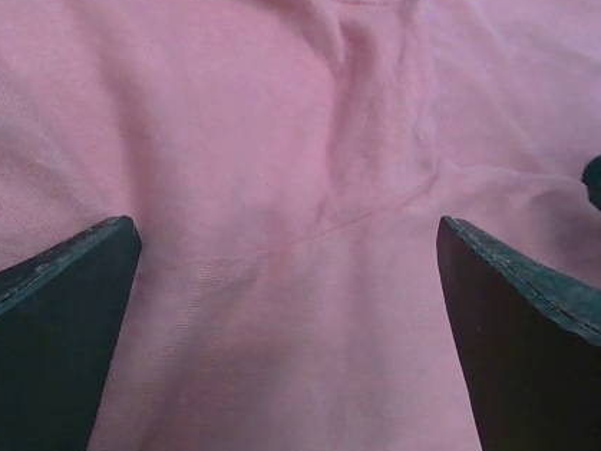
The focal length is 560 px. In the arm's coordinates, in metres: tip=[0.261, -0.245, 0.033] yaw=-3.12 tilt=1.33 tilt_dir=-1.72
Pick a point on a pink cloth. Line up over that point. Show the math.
Pink cloth: at (281, 40)
Spot straight below the gripper: (245, 248)
Offset right in the picture ≈ 0.012 m
Offset up in the picture ≈ 0.076 m
Picture right, in the arm's axes = (cos(yaw), sin(yaw)) = (cos(-3.12), sin(-3.12)) = (-1.000, -0.022)
Picture up, in the arm's axes = (-sin(yaw), cos(yaw)) = (0.022, -1.000)
Move = offset right × picture right + offset up × picture up = 0.012 × (-1.000, -0.022) + 0.076 × (0.022, -1.000) = (-0.010, -0.076) m
Target = tip + move = (0.261, -0.245) + (-0.010, -0.076) = (0.251, -0.321) m
Length of the move = √((-0.010)² + (-0.076)²) = 0.077 m
Lined up already (within 0.02 m)? 0.077 ≥ 0.02, so no
